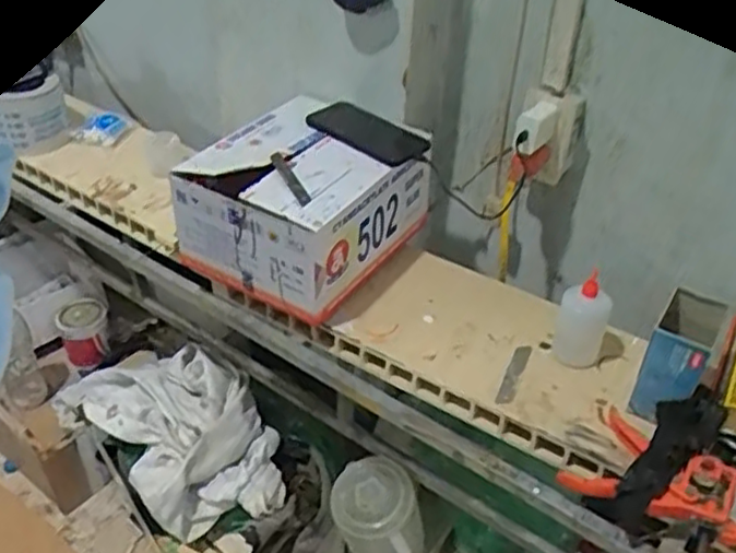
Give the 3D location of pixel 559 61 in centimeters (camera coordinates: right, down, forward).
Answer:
(26.0, -29.1, 100.6)

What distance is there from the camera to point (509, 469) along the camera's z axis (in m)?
0.799

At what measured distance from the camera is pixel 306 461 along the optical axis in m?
1.262

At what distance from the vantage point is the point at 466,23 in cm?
106.6

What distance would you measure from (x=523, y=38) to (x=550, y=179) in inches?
8.11

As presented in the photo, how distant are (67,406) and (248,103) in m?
0.626

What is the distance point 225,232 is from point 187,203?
2.55 inches

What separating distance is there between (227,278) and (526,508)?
0.505m

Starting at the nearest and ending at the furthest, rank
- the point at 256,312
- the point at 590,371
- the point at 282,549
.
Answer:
the point at 590,371
the point at 256,312
the point at 282,549

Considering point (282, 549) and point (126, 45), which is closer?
point (282, 549)

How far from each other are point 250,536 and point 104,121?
0.751 metres

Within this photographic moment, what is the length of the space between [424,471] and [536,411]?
34.3 centimetres

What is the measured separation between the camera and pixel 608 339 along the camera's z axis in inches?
34.80

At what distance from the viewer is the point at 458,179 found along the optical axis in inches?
45.49

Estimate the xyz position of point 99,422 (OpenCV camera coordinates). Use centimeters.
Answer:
(-44.9, 24.4, 124.4)

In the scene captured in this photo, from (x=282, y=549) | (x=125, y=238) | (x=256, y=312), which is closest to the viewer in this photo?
(x=256, y=312)

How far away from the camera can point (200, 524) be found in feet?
3.993

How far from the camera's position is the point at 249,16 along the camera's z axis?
4.071ft

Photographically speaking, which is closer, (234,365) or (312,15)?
(312,15)

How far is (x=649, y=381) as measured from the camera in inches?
31.86

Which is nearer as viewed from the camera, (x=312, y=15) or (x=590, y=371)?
(x=590, y=371)

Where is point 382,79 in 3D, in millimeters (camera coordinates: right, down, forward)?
(21, -279, 1051)

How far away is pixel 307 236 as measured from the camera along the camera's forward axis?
0.828m
